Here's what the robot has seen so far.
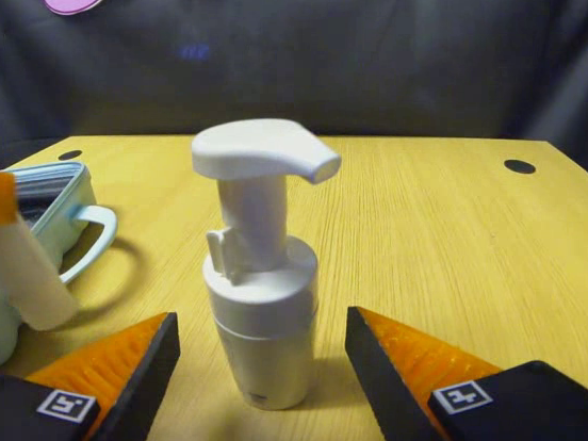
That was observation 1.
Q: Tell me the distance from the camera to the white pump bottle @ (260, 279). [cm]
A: 12.1
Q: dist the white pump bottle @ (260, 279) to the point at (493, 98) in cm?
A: 64.3
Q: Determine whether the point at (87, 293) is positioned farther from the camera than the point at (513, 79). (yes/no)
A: no
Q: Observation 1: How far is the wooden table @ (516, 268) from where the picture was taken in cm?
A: 28.2
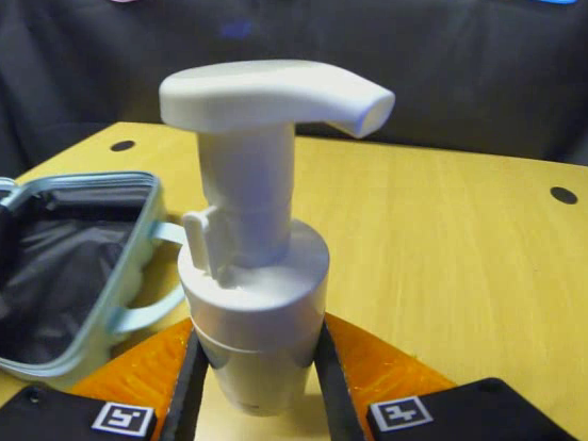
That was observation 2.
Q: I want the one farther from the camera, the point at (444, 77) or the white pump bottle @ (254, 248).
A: point at (444, 77)
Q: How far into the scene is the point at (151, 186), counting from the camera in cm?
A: 41.1
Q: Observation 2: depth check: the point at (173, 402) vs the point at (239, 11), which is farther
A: point at (239, 11)
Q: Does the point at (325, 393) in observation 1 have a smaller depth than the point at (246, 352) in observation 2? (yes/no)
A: no
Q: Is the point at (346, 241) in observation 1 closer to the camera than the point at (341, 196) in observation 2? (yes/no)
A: yes
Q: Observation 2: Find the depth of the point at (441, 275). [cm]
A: 35.6
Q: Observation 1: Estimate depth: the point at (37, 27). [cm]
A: 52.1
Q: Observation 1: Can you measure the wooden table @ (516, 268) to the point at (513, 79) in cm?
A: 46.8
